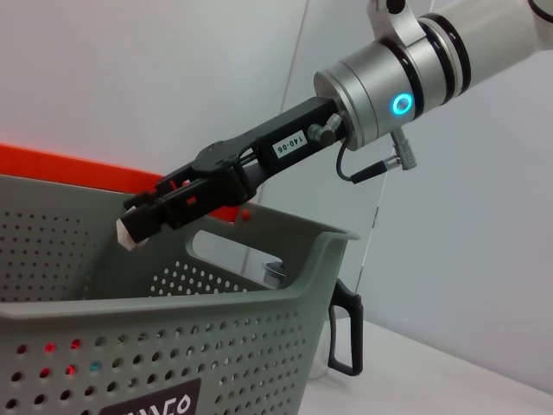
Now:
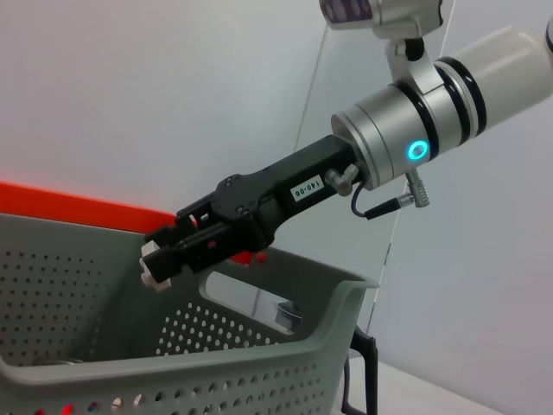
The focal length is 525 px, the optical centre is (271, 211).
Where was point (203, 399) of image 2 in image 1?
[186, 340]
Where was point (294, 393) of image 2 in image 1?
[276, 339]
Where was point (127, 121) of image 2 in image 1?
[109, 80]
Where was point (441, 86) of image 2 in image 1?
[424, 39]
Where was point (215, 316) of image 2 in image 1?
[202, 273]
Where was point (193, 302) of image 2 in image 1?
[181, 260]
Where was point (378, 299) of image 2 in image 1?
[367, 264]
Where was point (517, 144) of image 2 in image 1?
[503, 105]
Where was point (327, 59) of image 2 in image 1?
[312, 18]
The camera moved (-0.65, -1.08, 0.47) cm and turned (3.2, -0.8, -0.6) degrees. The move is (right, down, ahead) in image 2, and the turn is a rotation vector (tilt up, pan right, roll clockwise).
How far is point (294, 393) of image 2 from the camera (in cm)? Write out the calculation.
In image 1: (276, 339)
Lens distortion: small
Without the rotation = (276, 339) rotated by (-3.2, 0.8, 0.6) degrees = (282, 371)
Disparity in y = 371 − 393 = -22 px
Pixels from centre = 371 − 211 = 160 px
Depth = (focal length × move down − pixels from centre × move ahead) / disparity = (525 × (-1.08) − 160 × 0.47) / (-22) = (-567 − 75.2) / (-22) = -642.2 / (-22) = 29.2 cm
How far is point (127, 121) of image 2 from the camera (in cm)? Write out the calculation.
In image 1: (109, 80)
Lens distortion: small
Without the rotation = (109, 80) rotated by (-3.2, 0.8, 0.6) degrees = (120, 110)
Disparity in y = 110 − 121 = -11 px
Pixels from centre = 110 − 211 = -101 px
Depth = (focal length × move down − pixels from centre × move ahead) / disparity = (525 × (-1.08) − (-101) × 0.47) / (-11) = (-567 − (-47.47)) / (-11) = -519.53 / (-11) = 47.2 cm
